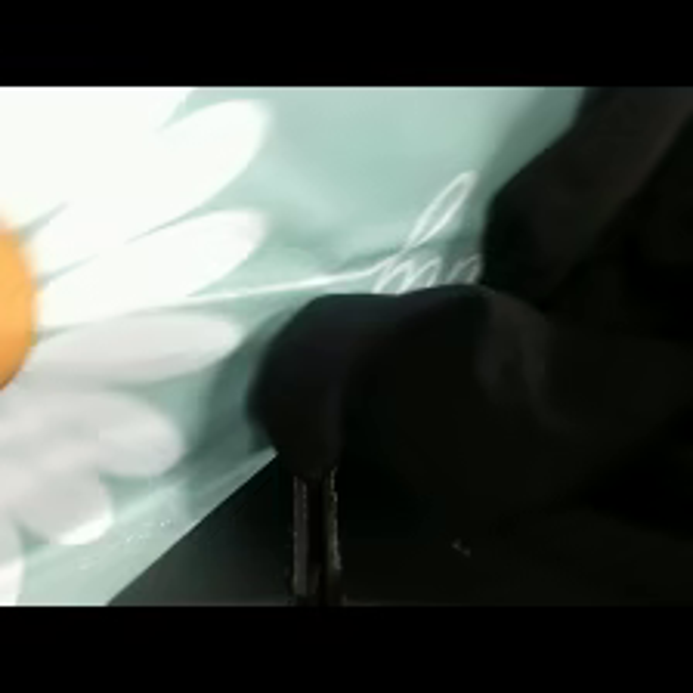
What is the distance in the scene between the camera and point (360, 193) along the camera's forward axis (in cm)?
14.9

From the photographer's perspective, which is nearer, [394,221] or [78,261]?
[78,261]

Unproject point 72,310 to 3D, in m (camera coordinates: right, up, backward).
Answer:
(-0.039, 0.007, -0.117)

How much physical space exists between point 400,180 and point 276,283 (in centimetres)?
3.5

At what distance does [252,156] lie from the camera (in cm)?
12.5

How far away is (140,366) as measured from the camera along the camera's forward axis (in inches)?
5.22

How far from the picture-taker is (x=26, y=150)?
0.099 metres

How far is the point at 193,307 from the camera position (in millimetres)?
134

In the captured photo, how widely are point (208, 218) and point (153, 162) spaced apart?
0.051 feet

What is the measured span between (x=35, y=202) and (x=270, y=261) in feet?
0.159

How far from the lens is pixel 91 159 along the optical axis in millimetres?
106

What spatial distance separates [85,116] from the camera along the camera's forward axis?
0.102 metres

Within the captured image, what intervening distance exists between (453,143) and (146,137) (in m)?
0.076

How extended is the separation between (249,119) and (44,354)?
50 millimetres

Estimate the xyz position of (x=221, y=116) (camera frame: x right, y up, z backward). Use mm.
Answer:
(-16, 38, -117)

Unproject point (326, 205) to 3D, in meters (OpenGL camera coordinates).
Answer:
(0.001, 0.030, -0.144)

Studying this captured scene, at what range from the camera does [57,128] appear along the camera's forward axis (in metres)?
0.100

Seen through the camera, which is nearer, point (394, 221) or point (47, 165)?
point (47, 165)

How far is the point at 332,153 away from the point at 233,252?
0.026 meters

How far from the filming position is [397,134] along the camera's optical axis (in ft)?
0.482

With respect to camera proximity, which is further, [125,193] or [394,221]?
[394,221]
